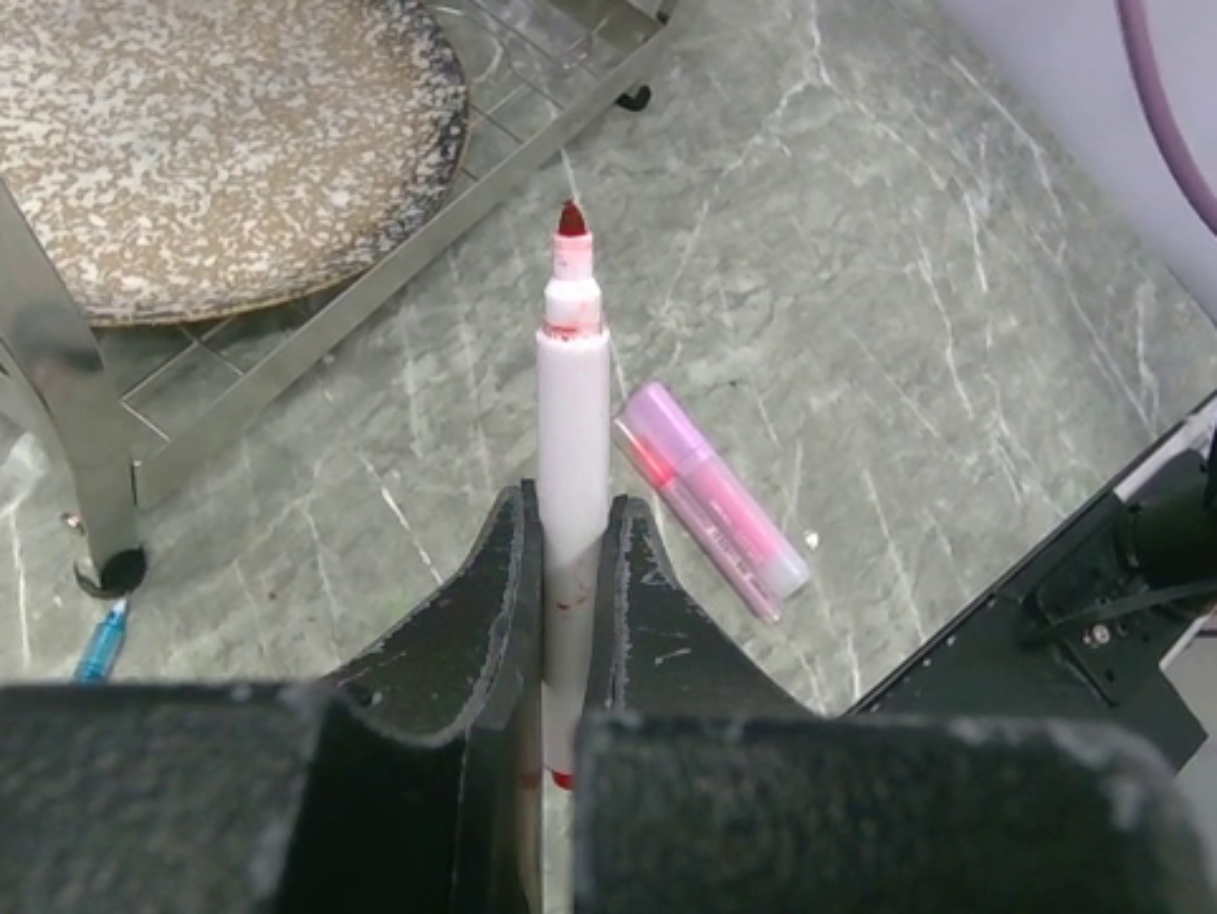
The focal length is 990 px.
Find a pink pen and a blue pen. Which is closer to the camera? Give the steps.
Pink pen: pixel (659, 436), depth ≈ 46.6 cm
Blue pen: pixel (102, 651), depth ≈ 34.6 cm
Depths: 34.6 < 46.6
Closer to the camera: blue pen
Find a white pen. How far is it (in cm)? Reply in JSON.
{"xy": [573, 340], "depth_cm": 11.7}
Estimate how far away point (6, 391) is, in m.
0.325
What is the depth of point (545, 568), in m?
0.110
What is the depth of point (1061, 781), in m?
0.032
